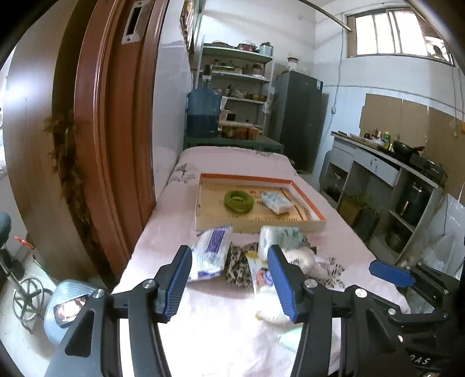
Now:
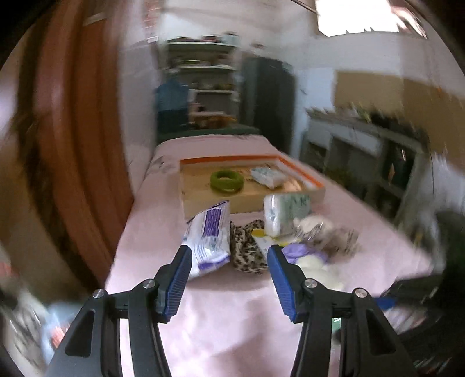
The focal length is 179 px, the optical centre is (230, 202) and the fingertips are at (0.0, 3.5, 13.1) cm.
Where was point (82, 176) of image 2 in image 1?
[113, 180]
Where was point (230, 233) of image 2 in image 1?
[228, 252]
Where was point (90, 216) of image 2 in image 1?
[116, 216]
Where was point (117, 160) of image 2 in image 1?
[144, 165]
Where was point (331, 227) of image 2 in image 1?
[308, 263]
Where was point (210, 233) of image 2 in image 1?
[212, 249]
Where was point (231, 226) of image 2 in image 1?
[230, 246]
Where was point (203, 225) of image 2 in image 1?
[208, 241]
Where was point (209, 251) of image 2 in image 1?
[208, 264]
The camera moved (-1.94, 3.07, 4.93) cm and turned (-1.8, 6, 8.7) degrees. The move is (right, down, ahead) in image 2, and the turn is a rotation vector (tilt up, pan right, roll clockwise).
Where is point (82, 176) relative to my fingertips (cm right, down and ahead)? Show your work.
Same point in image 1: (113, 180)
Lens distortion: too large to triangulate
Depth by eye ≈ 20.7 cm
Right of the camera ≈ -23.3 cm
Down from the camera ≈ -4.1 cm
From the fingertips = (right, down, depth) − fingertips = (-23.3, -4.1, 20.7) − (0.0, 3.5, 13.1) = (-23.3, -7.6, 7.6) cm
Is that point where the fingertips would close? no
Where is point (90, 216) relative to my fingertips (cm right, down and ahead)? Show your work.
Same point in image 1: (116, 216)
Lens distortion: too large to triangulate
Depth by eye ≈ 23.6 cm
Right of the camera ≈ -23.9 cm
Down from the camera ≈ 2.4 cm
From the fingertips = (right, down, depth) − fingertips = (-23.9, 2.4, 23.6) − (0.0, 3.5, 13.1) = (-23.9, -1.1, 10.5) cm
Is that point where the fingertips would close? no
